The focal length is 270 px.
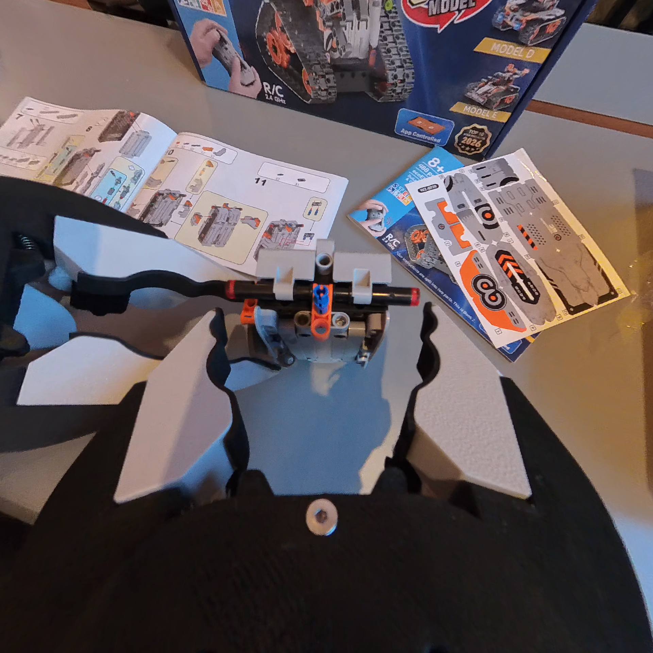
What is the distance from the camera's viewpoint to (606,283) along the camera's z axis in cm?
23.3

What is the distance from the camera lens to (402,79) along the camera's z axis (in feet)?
0.760

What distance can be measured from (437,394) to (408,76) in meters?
0.275

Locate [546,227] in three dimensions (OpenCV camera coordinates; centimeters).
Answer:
(19.9, -9.0, 24.9)

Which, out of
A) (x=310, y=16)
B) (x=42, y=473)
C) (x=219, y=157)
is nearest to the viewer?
(x=42, y=473)

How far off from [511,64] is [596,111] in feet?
0.617

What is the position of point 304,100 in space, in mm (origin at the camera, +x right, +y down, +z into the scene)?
(-23, -232, 282)

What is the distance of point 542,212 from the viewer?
254 mm

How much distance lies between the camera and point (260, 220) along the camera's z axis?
25.3cm

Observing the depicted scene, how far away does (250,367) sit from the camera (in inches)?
5.61

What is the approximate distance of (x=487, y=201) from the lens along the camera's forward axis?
0.844 ft

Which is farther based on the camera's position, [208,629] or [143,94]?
[143,94]

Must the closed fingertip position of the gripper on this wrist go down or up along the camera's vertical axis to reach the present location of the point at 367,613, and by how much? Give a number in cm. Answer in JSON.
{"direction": "down", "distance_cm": 5.5}

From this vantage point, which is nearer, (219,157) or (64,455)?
(64,455)

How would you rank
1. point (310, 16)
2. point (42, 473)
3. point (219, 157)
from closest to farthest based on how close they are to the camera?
point (42, 473), point (310, 16), point (219, 157)

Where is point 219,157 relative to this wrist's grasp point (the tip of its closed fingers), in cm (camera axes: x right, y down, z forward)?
(-10.4, -15.3, 11.7)

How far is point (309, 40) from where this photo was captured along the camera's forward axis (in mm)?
231

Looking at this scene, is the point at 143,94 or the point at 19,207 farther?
the point at 143,94

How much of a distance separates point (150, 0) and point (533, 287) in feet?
1.794

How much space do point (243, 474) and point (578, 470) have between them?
75 mm

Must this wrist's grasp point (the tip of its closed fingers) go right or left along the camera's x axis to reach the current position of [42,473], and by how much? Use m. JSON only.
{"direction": "left", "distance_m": 0.197}

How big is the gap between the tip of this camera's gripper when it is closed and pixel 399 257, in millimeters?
119

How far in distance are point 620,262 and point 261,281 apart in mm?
313

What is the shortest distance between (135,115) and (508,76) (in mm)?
333

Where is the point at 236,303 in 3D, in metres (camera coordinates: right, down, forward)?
(-0.075, -0.019, 0.228)

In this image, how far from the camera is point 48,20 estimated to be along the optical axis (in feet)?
1.127

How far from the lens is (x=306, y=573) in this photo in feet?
0.143
